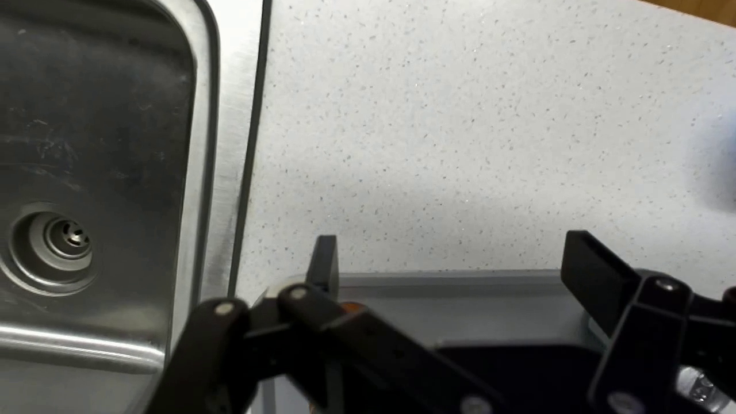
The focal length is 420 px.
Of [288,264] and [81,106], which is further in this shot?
[81,106]

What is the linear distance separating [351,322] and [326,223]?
264 millimetres

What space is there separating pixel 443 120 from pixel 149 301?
40.3 cm

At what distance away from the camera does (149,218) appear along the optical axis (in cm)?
47.5

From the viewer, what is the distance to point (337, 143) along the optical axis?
13.24 inches

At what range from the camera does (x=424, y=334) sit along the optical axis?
1.295 ft

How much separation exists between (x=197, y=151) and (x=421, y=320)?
0.244 metres

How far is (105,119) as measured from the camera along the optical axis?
43.7 centimetres

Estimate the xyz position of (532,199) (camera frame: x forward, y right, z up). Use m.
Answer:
(0.365, 0.139, 0.003)

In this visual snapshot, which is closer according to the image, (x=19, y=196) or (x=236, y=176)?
(x=236, y=176)

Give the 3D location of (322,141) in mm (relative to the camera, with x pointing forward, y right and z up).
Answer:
(335, -40, 48)

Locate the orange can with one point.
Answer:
(352, 307)

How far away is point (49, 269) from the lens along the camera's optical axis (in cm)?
50.4

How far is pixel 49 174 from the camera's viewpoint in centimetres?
45.3

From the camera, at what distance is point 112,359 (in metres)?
0.487

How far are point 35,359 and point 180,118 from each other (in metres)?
0.323

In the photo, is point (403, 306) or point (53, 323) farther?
point (53, 323)

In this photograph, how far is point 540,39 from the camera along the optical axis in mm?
325
